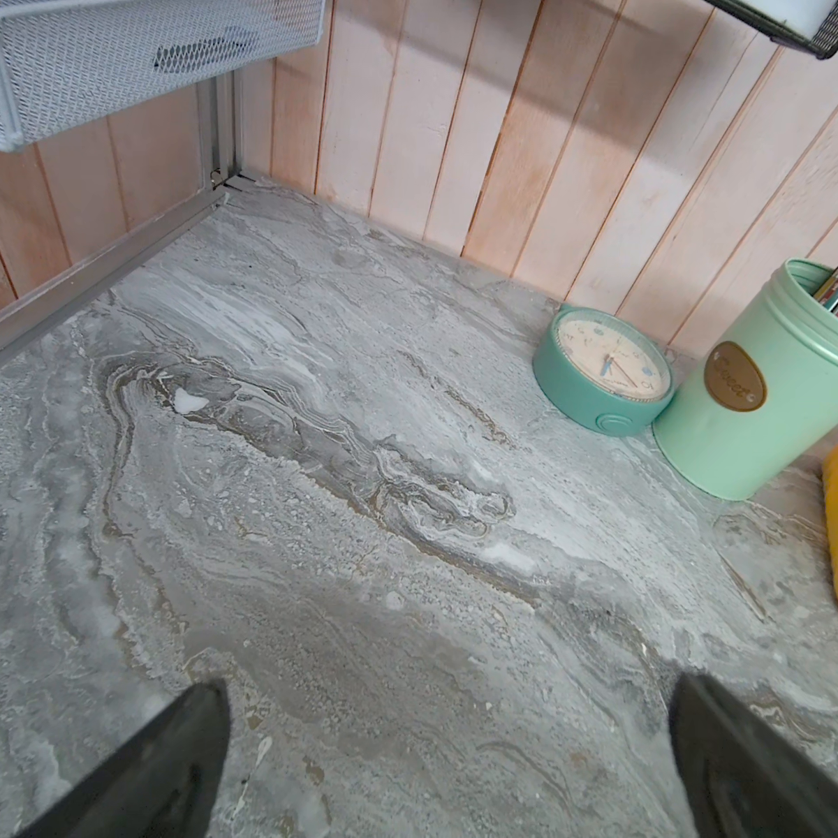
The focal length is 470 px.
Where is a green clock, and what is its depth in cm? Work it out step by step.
Position in the image: (603, 371)
Edges: (544, 334), (660, 411)
Apparent span = √((660 - 544)² + (411 - 334)²) = 139 px
Physical span ≈ 11.2 cm
Depth = focal length · physical span / apparent span = 470 · 11.2 / 139 = 37.9 cm
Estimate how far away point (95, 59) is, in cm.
21.5
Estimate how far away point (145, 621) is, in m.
0.220
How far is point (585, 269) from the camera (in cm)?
53.6
